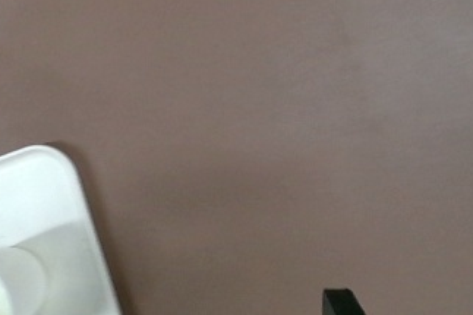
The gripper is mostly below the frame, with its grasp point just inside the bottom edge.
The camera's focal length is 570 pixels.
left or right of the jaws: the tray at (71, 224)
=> left
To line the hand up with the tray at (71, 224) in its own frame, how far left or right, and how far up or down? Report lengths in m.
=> left: 0.083 m, down: 0.077 m
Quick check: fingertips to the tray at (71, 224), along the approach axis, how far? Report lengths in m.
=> 0.282 m
